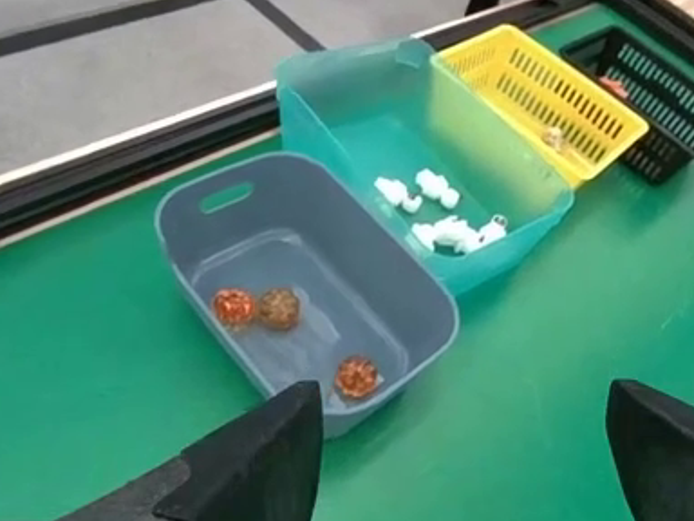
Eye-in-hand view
What translation, sideways and vertical only, points the jaws at the teal plastic bin @ x=384, y=114 in cm? left 3.4 cm, then up 4.1 cm
How much does the wrist need to advance for the fingertips to be even with the grey-blue plastic bin @ x=264, y=227 in cm? 26.5 cm
Tell me whether the jaws would still fall short of the teal plastic bin @ x=384, y=114 once pushed 18 cm along their axis. yes
Does the ray from the fingers go within 5 cm of the grey-blue plastic bin @ x=264, y=227? no
